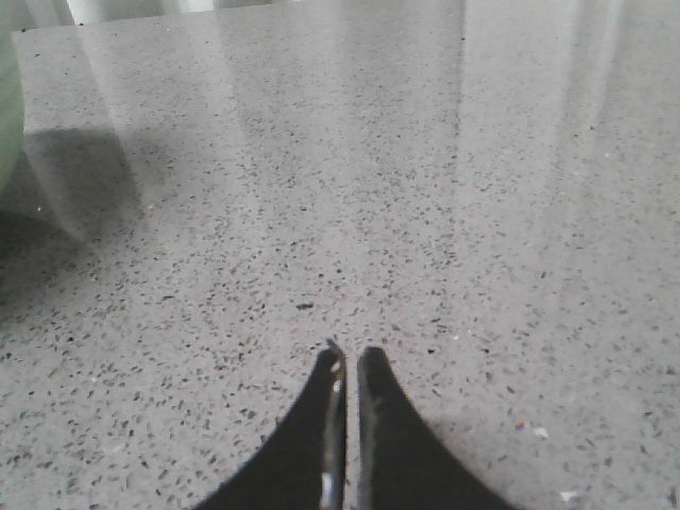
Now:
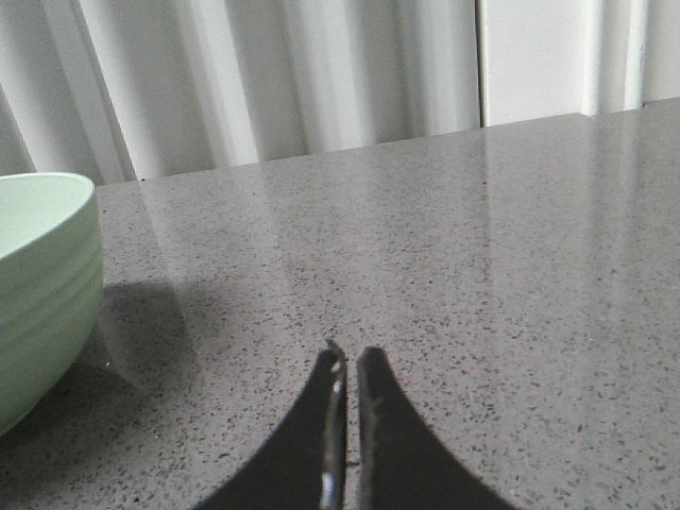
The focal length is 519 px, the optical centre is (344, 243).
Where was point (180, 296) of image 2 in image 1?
[121, 144]
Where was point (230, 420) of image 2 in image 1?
[175, 265]
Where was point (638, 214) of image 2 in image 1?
[622, 73]
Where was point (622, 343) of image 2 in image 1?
[593, 197]
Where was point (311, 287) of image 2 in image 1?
[268, 138]
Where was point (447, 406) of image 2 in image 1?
[408, 254]
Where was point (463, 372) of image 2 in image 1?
[427, 222]
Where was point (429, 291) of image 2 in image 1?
[396, 145]
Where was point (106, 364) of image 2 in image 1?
[38, 209]
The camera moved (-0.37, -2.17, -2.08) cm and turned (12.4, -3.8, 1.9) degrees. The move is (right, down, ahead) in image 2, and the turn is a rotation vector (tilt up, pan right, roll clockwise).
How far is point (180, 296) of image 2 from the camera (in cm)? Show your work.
In image 1: (121, 144)
Lens distortion: small
With the camera's turn undone = (121, 144) rotated by (-12.4, 3.8, -1.9) degrees = (163, 265)
Disparity in y = 265 - 296 = -31 px
Pixels from centre = 265 - 243 = 22 px
Depth = (focal length * move down - pixels from centre * move ahead) / disparity = (519 * (-2.17) - 22 * (-2.08)) / (-31) = (-1126.23 - (-45.76)) / (-31) = -1080.47 / (-31) = 34.9 cm
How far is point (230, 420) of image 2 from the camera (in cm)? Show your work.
In image 1: (175, 265)
Lens distortion: small
With the camera's turn undone = (175, 265) rotated by (-12.4, 3.8, -1.9) degrees = (210, 384)
Disparity in y = 384 - 420 = -36 px
Pixels from centre = 384 - 243 = 141 px
Depth = (focal length * move down - pixels from centre * move ahead) / disparity = (519 * (-2.17) - 141 * (-2.08)) / (-36) = (-1126.23 - (-293.28)) / (-36) = -832.95 / (-36) = 23.1 cm
